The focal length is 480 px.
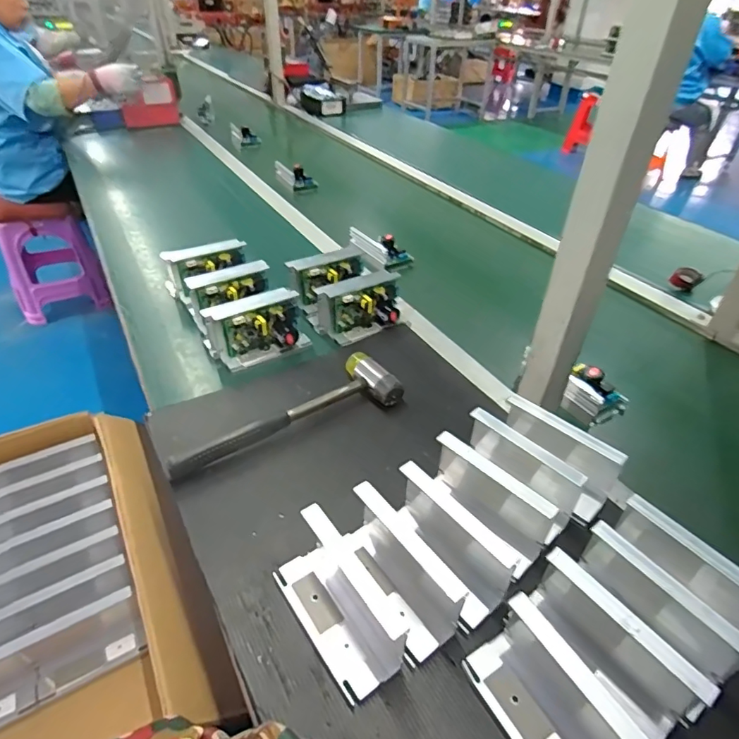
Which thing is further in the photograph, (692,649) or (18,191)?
(18,191)

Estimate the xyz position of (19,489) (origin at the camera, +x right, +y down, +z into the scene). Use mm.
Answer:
(-525, 179, 727)

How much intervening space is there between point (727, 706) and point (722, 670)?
28mm

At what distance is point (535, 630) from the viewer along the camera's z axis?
13.90 inches

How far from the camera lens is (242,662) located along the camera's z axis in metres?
0.399

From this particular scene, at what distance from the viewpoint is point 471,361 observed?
2.370 ft

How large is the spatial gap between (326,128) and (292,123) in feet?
0.661

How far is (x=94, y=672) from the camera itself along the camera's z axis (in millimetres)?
587

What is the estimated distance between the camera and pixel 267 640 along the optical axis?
0.411 m

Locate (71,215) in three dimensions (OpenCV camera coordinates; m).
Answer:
(-1.153, -0.597, 1.878)

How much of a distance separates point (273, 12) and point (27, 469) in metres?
1.891

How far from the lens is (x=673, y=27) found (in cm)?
34.7

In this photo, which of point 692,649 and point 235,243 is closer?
point 692,649

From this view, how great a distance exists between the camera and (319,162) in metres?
2.155

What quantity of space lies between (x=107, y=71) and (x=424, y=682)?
73.88 inches

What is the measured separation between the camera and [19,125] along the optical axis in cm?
159.7

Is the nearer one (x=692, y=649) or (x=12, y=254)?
(x=692, y=649)

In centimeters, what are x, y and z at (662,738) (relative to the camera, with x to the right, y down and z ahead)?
(21.8, 27.4, 36.0)

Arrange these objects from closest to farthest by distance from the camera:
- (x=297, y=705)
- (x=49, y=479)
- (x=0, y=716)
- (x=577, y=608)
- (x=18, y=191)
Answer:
(x=297, y=705), (x=577, y=608), (x=0, y=716), (x=49, y=479), (x=18, y=191)

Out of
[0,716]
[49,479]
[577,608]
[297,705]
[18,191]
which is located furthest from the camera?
[18,191]

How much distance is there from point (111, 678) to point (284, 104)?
2.058 metres

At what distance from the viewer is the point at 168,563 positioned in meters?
0.595

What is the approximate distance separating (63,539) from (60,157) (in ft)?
5.155
